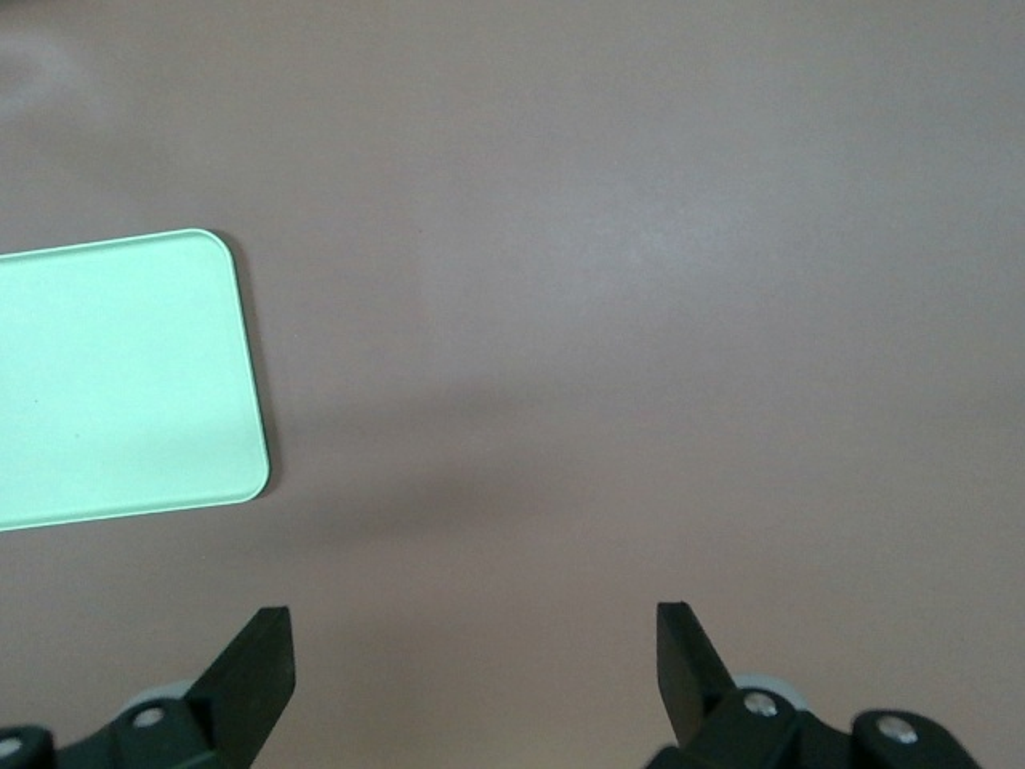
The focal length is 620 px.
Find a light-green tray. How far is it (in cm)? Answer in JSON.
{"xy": [130, 409], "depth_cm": 60.5}
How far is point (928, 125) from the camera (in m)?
0.543
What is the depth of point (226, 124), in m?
0.568
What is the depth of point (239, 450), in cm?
60.5
